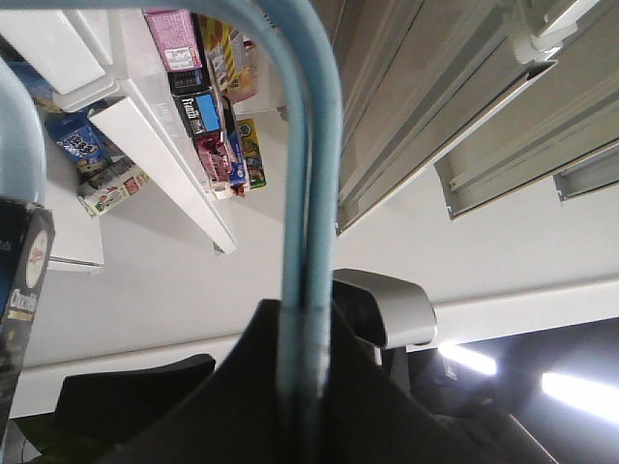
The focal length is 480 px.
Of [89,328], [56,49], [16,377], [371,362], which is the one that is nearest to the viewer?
[371,362]

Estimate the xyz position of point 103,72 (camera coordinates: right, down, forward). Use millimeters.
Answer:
(-108, -79, 274)

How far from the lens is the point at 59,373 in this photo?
1219 millimetres

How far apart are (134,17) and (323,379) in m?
0.342

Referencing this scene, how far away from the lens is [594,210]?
143.2 cm

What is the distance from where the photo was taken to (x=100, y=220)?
48.33 inches

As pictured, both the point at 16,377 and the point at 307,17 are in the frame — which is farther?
the point at 16,377

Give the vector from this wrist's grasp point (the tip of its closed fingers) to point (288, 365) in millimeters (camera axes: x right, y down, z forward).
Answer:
(-1, -3, -39)

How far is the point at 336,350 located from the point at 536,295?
4.949 feet

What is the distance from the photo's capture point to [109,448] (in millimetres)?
267

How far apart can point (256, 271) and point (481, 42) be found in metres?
1.000

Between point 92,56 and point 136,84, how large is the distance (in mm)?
46

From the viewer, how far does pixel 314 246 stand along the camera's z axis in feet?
0.289

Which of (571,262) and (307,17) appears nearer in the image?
(307,17)

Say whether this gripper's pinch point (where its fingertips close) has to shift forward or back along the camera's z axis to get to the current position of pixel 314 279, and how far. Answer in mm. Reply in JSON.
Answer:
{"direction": "back", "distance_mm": 30}

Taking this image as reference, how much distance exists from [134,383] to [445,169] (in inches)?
43.21

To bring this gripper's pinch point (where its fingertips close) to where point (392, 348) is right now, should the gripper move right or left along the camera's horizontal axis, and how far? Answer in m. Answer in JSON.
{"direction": "right", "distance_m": 0.045}

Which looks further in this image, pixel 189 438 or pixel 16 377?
pixel 16 377

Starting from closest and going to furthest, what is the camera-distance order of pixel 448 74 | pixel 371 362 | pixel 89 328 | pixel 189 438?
pixel 189 438, pixel 371 362, pixel 448 74, pixel 89 328

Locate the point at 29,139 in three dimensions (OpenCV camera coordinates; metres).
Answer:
(-0.110, -0.029, 0.200)

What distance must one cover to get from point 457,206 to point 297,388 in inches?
46.69

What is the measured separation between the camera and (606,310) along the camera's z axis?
4.665ft

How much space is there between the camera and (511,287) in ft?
4.591

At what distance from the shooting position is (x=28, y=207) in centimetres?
19.0

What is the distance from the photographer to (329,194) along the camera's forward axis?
87 mm

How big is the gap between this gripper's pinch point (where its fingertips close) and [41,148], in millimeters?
149

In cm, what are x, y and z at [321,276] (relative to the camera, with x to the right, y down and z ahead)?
(0.5, 1.3, 9.1)
